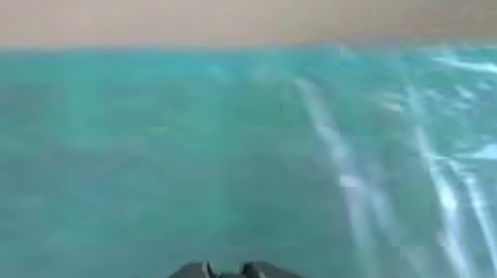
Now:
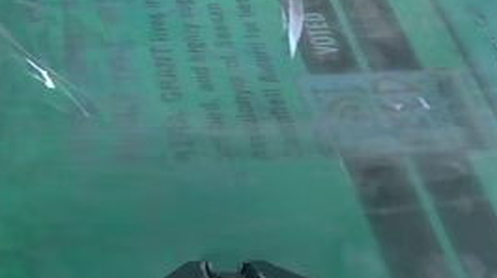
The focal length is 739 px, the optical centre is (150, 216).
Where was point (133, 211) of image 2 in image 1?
out of view
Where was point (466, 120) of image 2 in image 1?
out of view
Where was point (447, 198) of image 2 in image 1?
out of view
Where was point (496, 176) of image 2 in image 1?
out of view
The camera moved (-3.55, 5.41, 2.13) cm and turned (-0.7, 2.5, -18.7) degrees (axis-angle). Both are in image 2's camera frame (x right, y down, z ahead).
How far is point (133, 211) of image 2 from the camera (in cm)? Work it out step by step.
Match in image 1: out of view, so can't triangulate
Estimated depth ≈ 11.2 cm
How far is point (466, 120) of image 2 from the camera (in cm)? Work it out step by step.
Match in image 1: out of view, so can't triangulate
Estimated depth ≈ 13.2 cm
